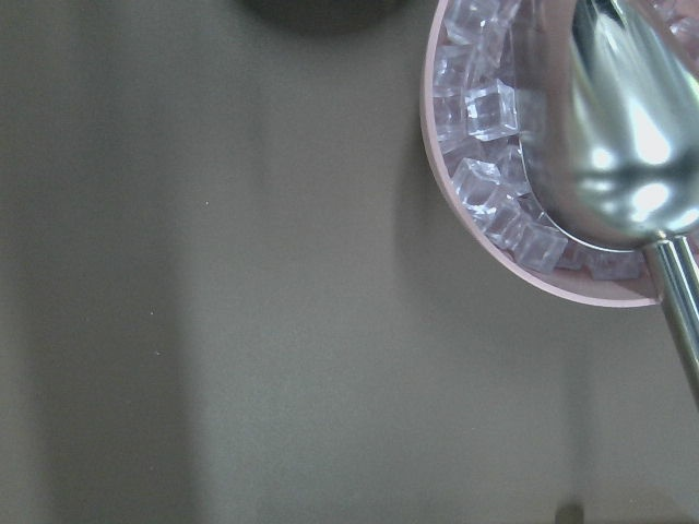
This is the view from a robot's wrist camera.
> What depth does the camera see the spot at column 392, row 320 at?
0.324 metres.
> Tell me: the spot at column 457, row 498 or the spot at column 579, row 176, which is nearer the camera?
The spot at column 579, row 176.
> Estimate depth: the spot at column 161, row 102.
0.291 metres.
